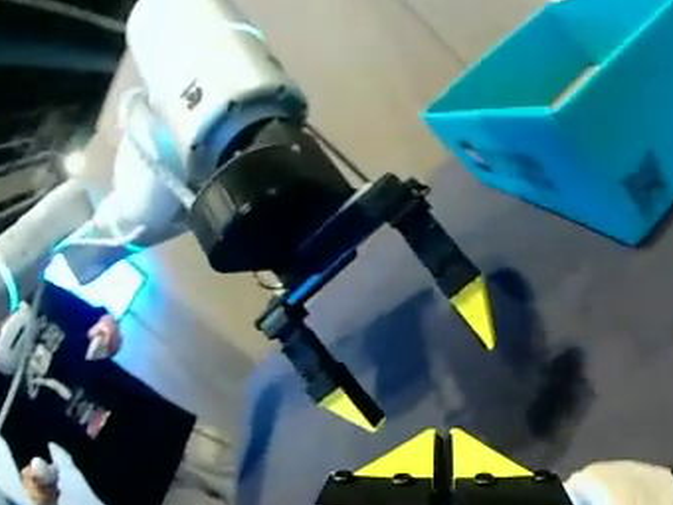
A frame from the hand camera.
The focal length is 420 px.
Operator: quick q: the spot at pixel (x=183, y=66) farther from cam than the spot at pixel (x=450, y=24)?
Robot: no
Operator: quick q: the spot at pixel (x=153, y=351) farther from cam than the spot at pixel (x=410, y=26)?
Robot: yes
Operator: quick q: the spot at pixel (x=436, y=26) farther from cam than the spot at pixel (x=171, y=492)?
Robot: yes
